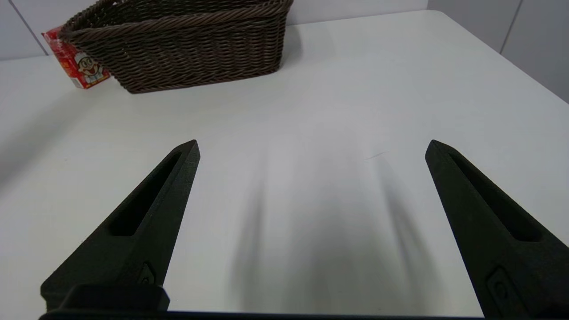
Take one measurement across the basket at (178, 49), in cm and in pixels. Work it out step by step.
True span ≈ 25.5 cm
Edge pixels: (75, 46), (282, 46)
Span in pixels = 282 − 75 = 207 px
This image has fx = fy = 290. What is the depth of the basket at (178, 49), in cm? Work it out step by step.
Depth = focal length × true span / span in pixels = 290 × 25.5 / 207 = 35.7 cm
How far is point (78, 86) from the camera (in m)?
0.452
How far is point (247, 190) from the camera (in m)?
0.251
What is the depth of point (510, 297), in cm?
7.6
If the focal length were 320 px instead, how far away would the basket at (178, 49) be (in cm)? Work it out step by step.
Depth = focal length × true span / span in pixels = 320 × 25.5 / 207 = 39.4 cm
